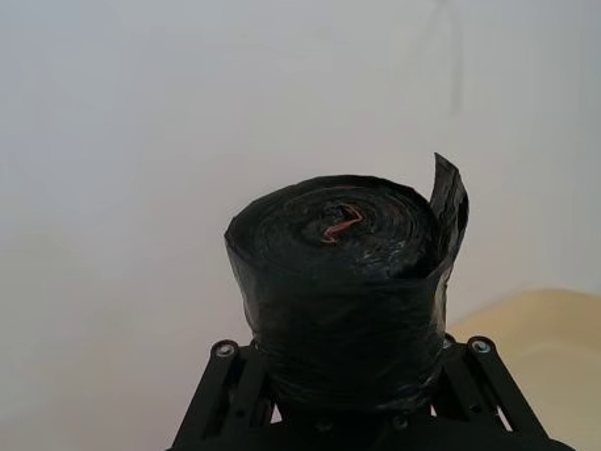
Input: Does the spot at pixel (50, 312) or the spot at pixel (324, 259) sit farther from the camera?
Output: The spot at pixel (50, 312).
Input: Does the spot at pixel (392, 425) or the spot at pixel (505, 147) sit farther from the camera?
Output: The spot at pixel (505, 147).
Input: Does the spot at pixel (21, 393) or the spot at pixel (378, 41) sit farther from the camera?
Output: The spot at pixel (378, 41).
